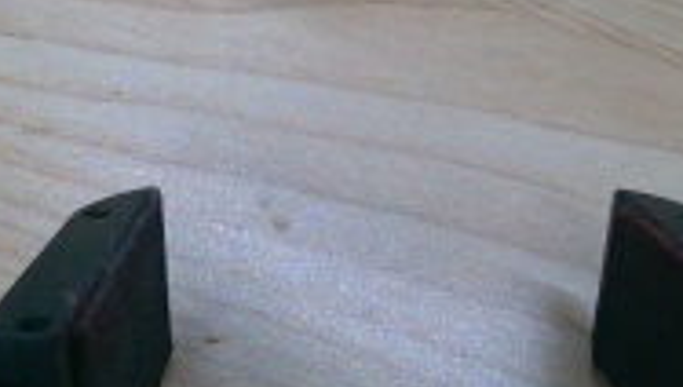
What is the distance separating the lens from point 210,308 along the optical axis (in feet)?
0.36

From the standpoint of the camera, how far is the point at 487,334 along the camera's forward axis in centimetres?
11.0

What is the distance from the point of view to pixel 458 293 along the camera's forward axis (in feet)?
0.37

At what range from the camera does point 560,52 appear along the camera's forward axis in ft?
0.45

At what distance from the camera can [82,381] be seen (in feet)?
0.21

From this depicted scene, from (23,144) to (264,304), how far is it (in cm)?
4.7

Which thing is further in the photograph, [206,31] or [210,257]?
[206,31]

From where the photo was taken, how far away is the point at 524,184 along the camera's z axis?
123 mm

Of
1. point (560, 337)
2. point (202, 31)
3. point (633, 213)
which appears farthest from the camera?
point (202, 31)

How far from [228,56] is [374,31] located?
2.5 cm

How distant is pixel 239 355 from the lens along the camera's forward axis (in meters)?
0.11

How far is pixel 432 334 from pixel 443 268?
0.034 feet

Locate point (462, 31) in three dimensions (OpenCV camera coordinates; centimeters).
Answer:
(2.1, -2.8, 13.9)

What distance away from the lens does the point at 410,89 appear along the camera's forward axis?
0.13 m

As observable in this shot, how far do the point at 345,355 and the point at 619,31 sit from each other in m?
0.08

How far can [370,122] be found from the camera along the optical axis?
128mm

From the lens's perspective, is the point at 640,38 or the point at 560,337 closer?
the point at 560,337

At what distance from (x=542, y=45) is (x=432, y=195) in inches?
1.44

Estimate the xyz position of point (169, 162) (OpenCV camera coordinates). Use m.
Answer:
(-0.027, -0.005, 0.123)

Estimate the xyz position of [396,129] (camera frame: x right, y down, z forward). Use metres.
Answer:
(0.009, -0.010, 0.127)

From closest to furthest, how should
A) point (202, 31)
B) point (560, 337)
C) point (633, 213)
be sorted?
1. point (633, 213)
2. point (560, 337)
3. point (202, 31)

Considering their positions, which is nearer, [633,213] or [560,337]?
[633,213]

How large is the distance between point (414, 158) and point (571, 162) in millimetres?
25
